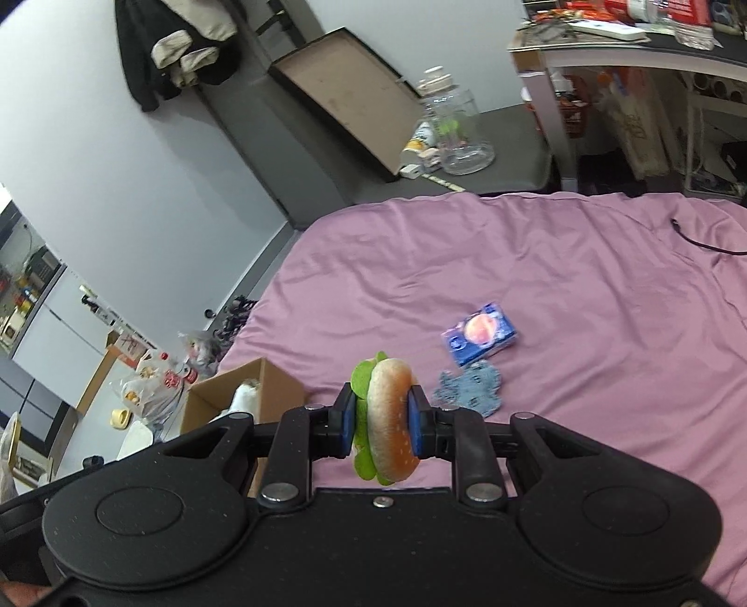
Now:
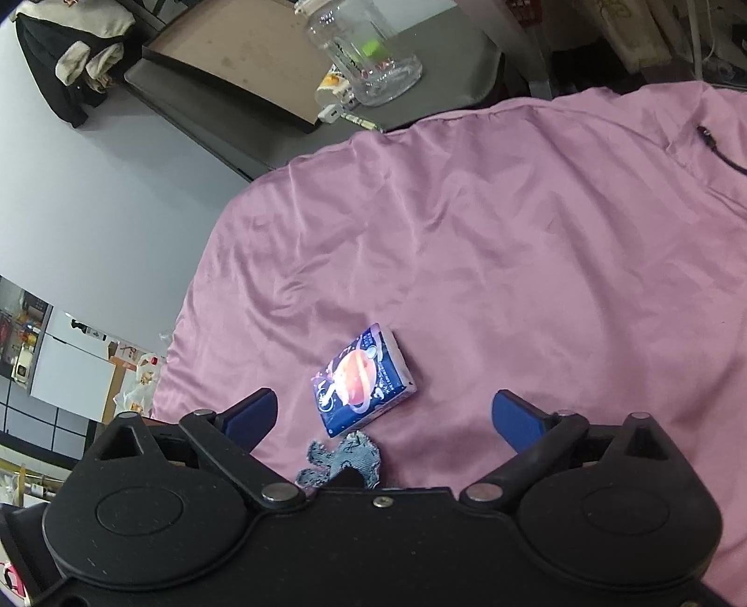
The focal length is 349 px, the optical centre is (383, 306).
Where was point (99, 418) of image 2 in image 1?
[75, 403]
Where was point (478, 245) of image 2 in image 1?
[549, 270]
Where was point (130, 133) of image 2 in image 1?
[190, 135]
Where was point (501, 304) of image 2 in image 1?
[564, 299]
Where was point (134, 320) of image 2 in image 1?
[152, 312]
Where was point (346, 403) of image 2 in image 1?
[475, 343]
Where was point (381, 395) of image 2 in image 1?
[501, 336]
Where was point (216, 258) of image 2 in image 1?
[312, 260]
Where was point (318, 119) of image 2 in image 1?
[398, 173]
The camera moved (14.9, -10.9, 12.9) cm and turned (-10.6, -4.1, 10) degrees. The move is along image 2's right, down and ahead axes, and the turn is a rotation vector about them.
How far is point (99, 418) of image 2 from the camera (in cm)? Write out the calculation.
Match in image 1: (75, 403)
Lens distortion: too large to triangulate
Depth ≈ 188.6 cm
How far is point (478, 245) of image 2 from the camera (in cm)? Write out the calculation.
Match in image 1: (549, 270)
Lens distortion: too large to triangulate
Depth ≈ 22.9 cm
